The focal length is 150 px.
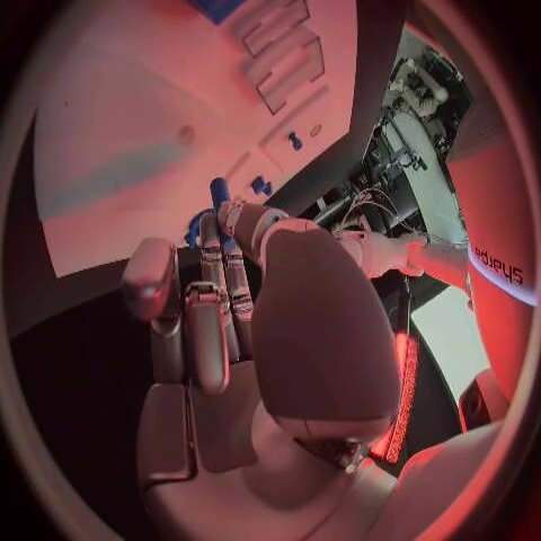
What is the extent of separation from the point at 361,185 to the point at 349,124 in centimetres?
43.8

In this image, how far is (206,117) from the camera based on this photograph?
0.339ft

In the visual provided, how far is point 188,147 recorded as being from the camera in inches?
4.63

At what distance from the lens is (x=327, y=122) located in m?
0.192

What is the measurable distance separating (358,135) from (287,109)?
0.282 m

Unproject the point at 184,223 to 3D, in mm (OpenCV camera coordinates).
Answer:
(-136, -62, 226)

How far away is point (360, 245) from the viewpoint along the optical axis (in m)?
0.353

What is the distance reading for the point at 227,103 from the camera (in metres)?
0.102

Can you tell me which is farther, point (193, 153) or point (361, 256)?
point (361, 256)

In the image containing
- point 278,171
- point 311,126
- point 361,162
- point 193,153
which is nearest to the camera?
point 193,153

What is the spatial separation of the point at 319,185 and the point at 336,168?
79 mm

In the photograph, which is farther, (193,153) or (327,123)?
(327,123)

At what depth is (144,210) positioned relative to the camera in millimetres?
142

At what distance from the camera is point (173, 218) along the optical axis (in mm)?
195

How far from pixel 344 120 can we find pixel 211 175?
250mm

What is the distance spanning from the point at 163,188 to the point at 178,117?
2.86 inches

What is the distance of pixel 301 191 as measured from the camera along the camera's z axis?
44.1 centimetres

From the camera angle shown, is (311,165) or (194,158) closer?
(194,158)

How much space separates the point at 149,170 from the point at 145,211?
55 millimetres

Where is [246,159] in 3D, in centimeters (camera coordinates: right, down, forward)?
(-2.8, -12.2, 18.6)

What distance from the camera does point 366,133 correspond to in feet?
0.960

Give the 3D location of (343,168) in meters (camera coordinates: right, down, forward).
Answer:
(0.272, -0.289, 0.452)

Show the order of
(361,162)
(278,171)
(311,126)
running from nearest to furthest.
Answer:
(311,126) → (278,171) → (361,162)
